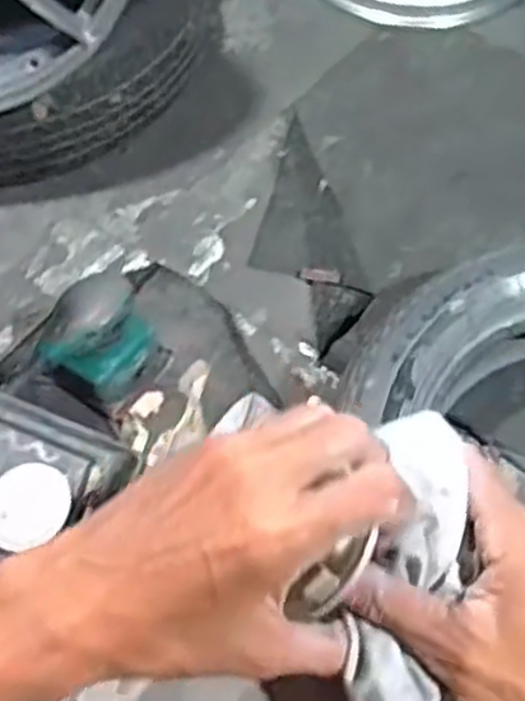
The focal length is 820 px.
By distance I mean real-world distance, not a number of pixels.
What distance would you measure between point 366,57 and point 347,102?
11.8 cm

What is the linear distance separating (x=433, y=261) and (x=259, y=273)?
8.86 inches

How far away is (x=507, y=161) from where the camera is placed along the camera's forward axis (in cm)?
110.0

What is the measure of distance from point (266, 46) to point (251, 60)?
0.038 meters

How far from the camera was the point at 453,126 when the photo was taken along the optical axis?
1.148 m

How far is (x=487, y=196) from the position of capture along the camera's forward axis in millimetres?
1076

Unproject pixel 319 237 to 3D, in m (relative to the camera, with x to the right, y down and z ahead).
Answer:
(0.074, -0.148, 1.055)

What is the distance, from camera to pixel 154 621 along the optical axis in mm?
306

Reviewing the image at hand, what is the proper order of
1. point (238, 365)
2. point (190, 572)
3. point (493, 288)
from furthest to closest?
point (238, 365)
point (493, 288)
point (190, 572)

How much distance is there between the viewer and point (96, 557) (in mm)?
319

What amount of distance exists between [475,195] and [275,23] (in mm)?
472

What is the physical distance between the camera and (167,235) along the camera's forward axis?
109.0cm

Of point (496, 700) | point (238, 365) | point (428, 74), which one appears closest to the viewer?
point (496, 700)

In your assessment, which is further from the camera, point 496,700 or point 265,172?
point 265,172

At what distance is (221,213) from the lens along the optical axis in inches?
43.33

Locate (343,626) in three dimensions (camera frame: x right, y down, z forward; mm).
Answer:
(35, 115, 359)

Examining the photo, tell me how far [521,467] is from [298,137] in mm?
541

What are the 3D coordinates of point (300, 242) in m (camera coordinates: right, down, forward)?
(0.049, -0.141, 1.054)

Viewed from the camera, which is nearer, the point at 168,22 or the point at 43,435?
the point at 43,435

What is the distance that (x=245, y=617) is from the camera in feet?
1.023

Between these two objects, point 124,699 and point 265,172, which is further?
point 265,172

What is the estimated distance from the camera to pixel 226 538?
0.303 metres

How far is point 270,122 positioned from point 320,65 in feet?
0.539
